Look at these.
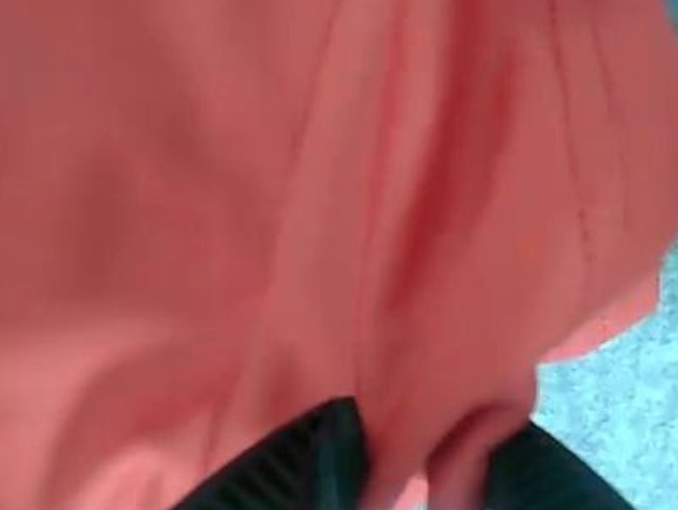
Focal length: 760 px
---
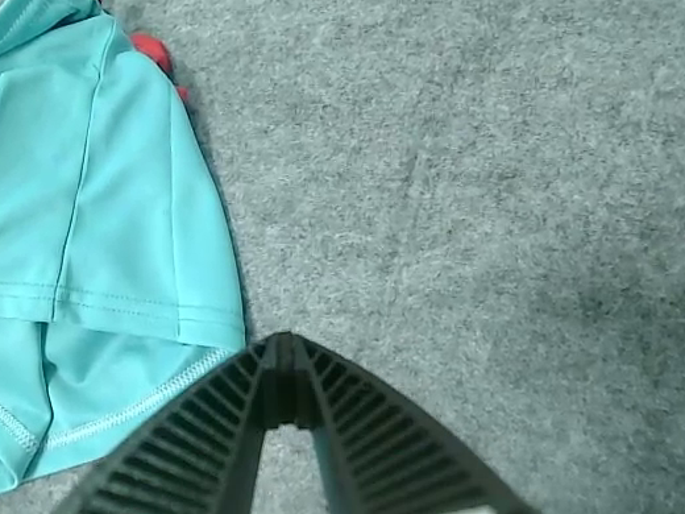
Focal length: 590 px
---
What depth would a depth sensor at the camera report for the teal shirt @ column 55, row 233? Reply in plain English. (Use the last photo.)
The camera is 287 millimetres from the teal shirt @ column 55, row 233.
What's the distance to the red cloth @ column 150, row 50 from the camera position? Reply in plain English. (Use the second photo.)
320 millimetres or so.
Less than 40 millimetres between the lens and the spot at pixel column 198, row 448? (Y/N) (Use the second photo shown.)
N.
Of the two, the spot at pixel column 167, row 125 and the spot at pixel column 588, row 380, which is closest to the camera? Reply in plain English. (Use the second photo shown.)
The spot at pixel column 588, row 380.
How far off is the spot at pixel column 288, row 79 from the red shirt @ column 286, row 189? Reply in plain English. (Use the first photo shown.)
Roughly 19 millimetres in a straight line.
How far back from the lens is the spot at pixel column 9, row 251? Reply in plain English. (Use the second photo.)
Depth: 282 millimetres.
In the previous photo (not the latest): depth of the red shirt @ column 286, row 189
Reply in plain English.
Its depth is about 141 millimetres.
